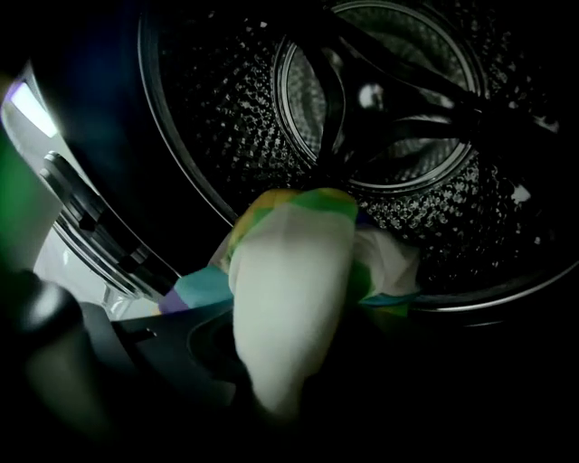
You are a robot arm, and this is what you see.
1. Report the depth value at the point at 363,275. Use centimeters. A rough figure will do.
7 cm.
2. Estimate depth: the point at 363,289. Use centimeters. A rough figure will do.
7 cm.
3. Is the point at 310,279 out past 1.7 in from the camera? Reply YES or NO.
YES.
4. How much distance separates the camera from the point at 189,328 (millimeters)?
52 mm.
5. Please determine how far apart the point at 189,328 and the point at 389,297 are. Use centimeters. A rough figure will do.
12 cm.
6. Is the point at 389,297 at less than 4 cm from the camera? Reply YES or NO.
NO.
